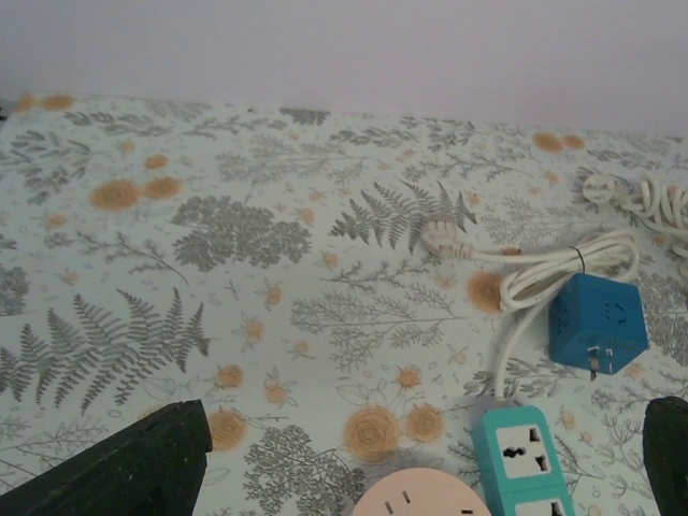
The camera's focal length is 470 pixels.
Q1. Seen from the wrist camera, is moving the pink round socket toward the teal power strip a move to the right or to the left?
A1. right

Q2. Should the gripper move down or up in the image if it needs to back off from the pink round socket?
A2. up

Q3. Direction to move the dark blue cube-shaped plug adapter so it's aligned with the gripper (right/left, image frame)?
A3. left

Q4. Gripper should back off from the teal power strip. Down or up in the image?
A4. up

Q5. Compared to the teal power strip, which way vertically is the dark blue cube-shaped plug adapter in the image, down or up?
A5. up

